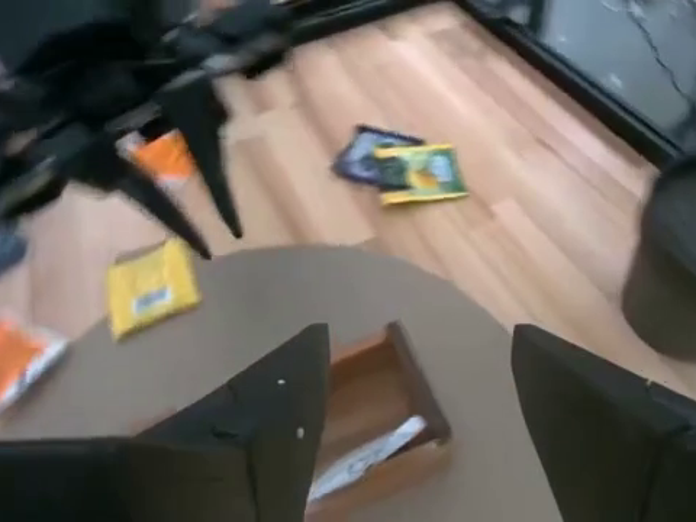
Operator: What's the camera's distance to the spot at column 435, row 135? A rough figure will do.
Robot: approximately 45 centimeters
Operator: How far does the camera sit from the spot at column 254, row 32? A rough figure will do.
Robot: approximately 23 centimeters
Operator: between the spot at column 32, row 61 and the spot at column 313, row 350 which is further from camera
Robot: the spot at column 32, row 61
Operator: Estimate depth: the spot at column 276, row 370. A rough figure will do.
Robot: approximately 8 centimeters
Operator: What's the distance from my viewpoint to the spot at column 44, row 280? A rough figure will do.
Robot: approximately 40 centimeters
Operator: From where this photo was taken, how far away is the spot at column 328, row 479? A rough figure will do.
Robot: approximately 21 centimeters
